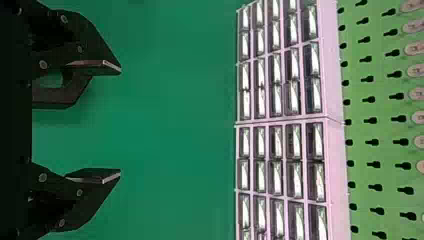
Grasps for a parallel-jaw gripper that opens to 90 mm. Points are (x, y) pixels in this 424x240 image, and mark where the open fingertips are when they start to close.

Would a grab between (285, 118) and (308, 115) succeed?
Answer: No

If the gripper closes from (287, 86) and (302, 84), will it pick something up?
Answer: Yes

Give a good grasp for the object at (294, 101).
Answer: [[286, 95], [304, 90]]

